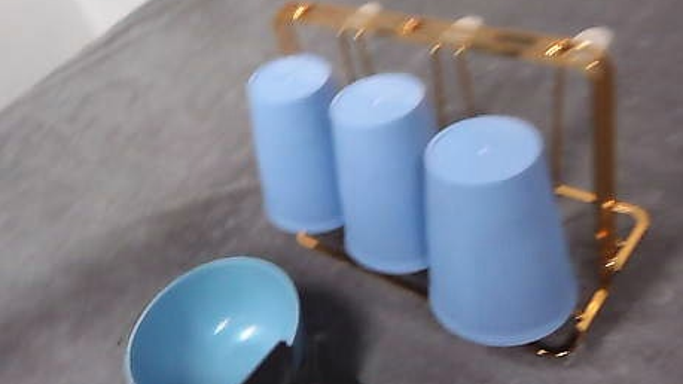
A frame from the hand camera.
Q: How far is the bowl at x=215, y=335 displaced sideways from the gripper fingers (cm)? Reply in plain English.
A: The lateral move that lines the hand up with the bowl at x=215, y=335 is 5.9 centimeters to the left.
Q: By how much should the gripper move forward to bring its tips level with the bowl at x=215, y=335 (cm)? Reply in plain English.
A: In the gripper's forward direction, the gap from the tips to the bowl at x=215, y=335 measures 31.2 centimeters.
